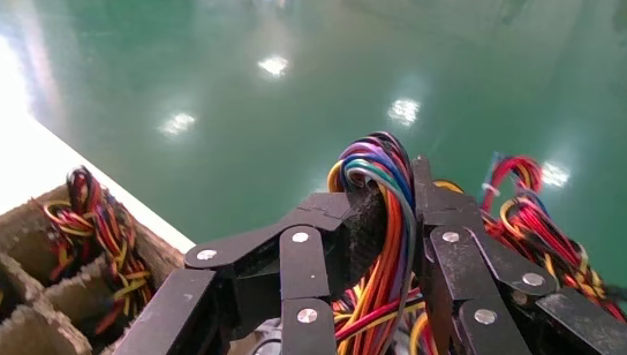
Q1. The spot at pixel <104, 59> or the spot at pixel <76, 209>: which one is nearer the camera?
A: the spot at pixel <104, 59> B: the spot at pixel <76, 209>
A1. B

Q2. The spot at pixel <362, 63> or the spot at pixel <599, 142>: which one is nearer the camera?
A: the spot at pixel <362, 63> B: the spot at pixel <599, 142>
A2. B

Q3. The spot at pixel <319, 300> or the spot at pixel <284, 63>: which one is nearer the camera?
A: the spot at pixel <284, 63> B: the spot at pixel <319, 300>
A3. B

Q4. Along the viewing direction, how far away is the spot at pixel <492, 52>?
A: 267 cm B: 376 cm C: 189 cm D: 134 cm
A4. A

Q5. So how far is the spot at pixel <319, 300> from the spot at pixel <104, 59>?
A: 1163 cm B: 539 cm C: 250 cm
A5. C

